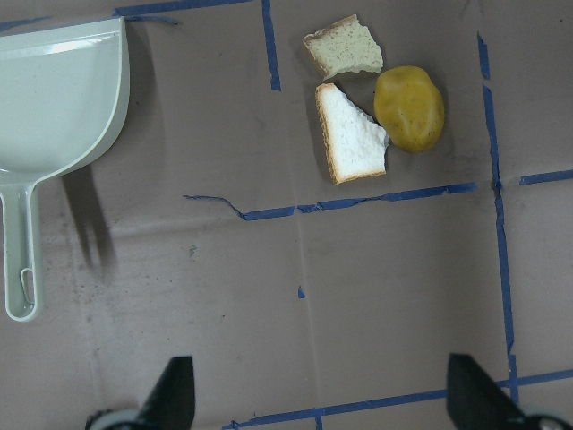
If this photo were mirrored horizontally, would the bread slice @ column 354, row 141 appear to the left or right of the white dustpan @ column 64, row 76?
left
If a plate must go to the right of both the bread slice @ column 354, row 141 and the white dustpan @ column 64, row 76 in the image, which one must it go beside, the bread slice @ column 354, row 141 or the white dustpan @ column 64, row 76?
the bread slice
